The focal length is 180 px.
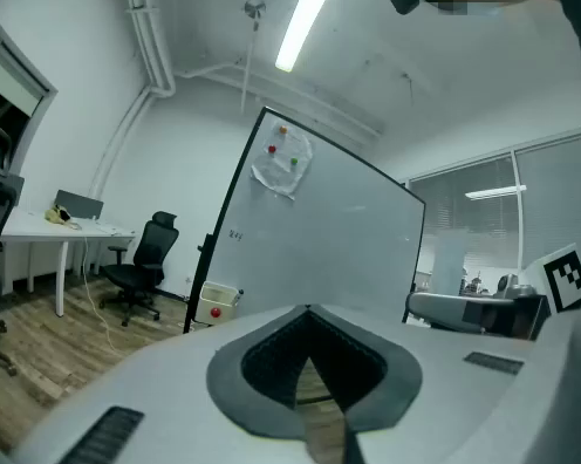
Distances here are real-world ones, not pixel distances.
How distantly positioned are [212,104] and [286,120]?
2490 mm

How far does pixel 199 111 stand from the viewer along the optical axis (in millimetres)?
2215

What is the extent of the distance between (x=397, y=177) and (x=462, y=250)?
1.30m

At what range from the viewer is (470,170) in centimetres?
124.5

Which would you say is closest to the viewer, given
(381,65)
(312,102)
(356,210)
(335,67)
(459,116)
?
(356,210)

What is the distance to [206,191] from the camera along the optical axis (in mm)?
2328

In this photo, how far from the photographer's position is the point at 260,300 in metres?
0.66

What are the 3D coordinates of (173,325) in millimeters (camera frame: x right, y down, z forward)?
(-1263, 1007, 1646)

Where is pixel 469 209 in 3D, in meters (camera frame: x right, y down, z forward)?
(1.773, -0.201, 1.249)

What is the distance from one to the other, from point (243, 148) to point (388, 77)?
7.656 ft

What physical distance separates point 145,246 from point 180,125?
1.74 m

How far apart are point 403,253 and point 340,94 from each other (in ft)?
8.72

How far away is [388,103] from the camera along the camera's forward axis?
6.862 ft

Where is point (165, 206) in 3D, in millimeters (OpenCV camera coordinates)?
(-1692, -316, 2150)

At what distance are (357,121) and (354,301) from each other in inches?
109.85

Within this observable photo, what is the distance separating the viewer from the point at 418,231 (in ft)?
3.32

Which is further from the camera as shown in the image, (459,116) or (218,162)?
(218,162)

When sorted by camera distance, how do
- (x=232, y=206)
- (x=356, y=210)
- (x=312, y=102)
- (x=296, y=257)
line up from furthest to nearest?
(x=312, y=102), (x=356, y=210), (x=296, y=257), (x=232, y=206)

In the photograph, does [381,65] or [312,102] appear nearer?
[381,65]

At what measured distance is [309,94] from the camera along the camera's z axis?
2.23 m

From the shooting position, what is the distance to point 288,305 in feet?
2.29

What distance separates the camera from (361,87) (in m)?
1.99
